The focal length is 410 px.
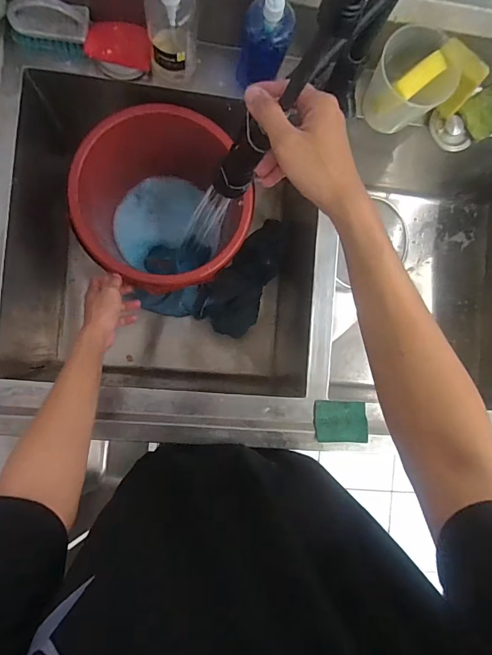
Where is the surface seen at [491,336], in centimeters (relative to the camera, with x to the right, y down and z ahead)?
(61.4, 2.2, 103.5)

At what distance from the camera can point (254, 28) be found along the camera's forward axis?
576 mm

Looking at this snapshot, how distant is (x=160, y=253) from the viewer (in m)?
0.932

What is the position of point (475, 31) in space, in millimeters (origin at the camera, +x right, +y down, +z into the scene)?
(352, -455, 636)

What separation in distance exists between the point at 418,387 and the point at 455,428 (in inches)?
1.66

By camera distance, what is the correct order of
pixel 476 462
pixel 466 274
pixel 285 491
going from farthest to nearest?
pixel 466 274 > pixel 285 491 > pixel 476 462

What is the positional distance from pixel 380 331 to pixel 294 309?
53.6 cm

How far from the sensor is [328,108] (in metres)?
0.359

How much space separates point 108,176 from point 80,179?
0.145m

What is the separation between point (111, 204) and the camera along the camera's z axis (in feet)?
2.915

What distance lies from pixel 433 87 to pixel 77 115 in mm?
639

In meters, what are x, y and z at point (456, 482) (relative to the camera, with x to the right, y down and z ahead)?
(0.169, 0.125, 0.331)

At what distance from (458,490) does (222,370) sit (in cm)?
70.4

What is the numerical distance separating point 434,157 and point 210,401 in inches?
32.23

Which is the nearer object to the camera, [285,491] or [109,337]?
[285,491]

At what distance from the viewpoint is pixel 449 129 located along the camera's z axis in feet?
2.414

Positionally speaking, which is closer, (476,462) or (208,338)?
(476,462)

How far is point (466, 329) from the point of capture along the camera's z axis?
1.027 meters

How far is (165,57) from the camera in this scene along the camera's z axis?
0.627 m

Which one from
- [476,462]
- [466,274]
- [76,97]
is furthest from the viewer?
[466,274]

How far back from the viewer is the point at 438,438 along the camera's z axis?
34.4cm

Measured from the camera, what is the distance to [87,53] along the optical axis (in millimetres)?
635

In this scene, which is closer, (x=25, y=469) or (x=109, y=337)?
(x=25, y=469)
